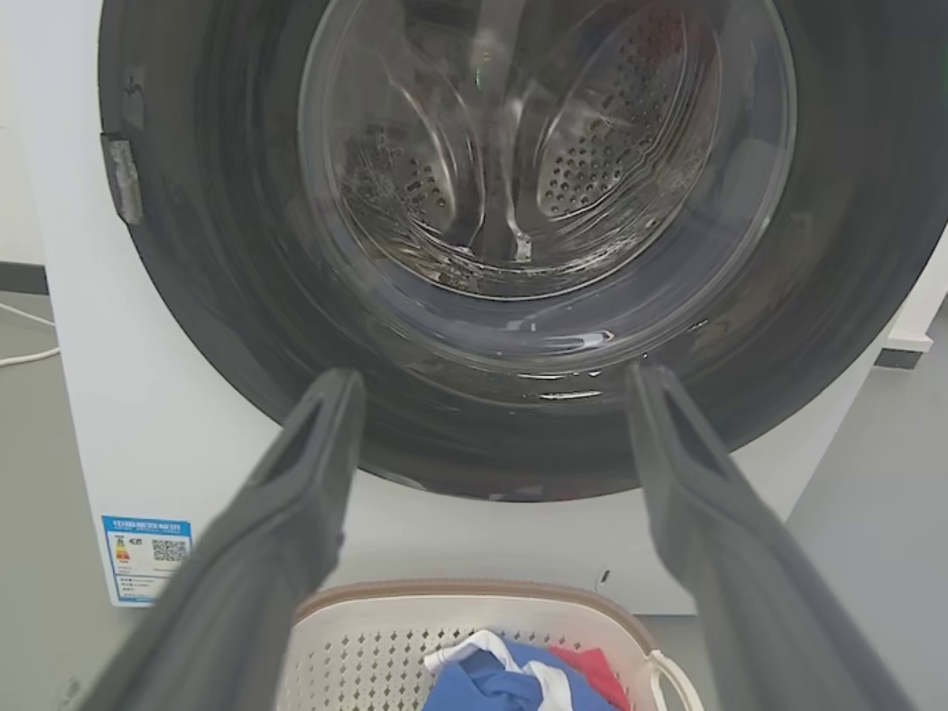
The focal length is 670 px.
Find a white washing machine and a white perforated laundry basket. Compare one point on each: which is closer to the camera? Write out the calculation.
White washing machine: pixel (491, 132), depth ≈ 44.9 cm
White perforated laundry basket: pixel (357, 681), depth ≈ 54.4 cm
Depths: 44.9 < 54.4
Answer: white washing machine
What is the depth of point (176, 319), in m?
0.411
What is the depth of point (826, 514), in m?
0.927
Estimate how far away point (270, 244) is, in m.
0.407
